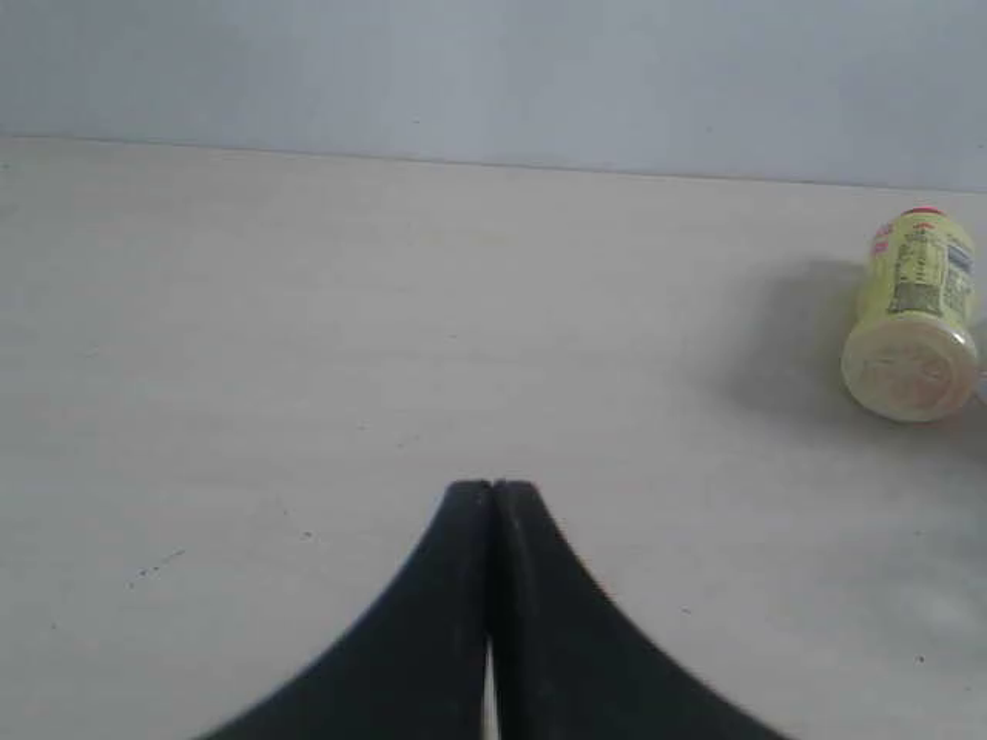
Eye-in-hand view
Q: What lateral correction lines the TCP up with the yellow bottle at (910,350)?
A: Right 21.4 centimeters
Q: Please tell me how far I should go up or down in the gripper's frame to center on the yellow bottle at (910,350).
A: Down 7.4 centimeters
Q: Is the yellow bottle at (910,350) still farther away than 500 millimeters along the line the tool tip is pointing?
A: No
